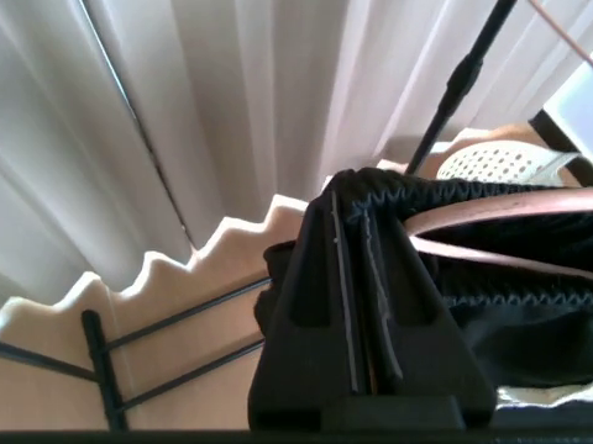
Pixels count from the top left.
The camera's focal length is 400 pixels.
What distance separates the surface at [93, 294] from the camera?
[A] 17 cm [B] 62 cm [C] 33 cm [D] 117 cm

D

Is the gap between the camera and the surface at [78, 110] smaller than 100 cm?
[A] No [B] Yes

B

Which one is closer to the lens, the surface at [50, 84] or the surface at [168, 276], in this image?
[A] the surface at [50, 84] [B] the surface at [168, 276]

A

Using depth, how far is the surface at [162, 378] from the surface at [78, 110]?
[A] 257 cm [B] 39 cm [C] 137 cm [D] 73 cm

D

